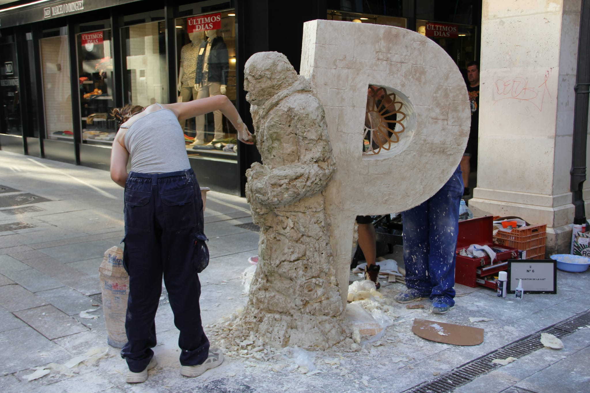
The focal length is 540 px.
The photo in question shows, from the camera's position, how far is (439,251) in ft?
14.7

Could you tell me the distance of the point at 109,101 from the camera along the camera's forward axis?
40.3ft

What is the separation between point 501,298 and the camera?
4.69 meters

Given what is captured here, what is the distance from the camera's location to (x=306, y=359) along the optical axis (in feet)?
11.3

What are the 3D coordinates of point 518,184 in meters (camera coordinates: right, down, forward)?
(2.48, -0.14, 5.96)

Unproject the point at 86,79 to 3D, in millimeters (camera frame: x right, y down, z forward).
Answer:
(-4935, -2759, 12734)

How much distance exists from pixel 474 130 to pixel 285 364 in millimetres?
6520

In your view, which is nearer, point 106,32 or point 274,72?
point 274,72

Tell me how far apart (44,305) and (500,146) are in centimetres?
488

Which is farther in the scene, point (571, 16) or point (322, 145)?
point (571, 16)

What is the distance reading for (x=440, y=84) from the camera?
3.92 meters

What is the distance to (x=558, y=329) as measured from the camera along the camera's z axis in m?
4.04

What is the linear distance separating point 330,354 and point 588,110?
4.57 metres

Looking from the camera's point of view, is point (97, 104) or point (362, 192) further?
point (97, 104)

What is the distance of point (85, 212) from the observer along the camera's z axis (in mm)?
8008

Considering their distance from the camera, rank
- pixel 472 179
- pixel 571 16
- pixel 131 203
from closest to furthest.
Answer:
pixel 131 203
pixel 571 16
pixel 472 179

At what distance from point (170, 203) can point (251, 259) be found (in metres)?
2.56

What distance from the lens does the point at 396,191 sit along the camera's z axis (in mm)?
3939

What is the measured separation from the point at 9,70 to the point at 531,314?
15346 mm

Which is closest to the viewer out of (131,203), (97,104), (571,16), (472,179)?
(131,203)

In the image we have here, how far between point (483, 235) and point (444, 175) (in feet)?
5.59

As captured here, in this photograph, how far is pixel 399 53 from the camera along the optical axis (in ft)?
12.3

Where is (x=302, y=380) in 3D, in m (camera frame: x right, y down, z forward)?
(0.04, 1.11, 3.26)
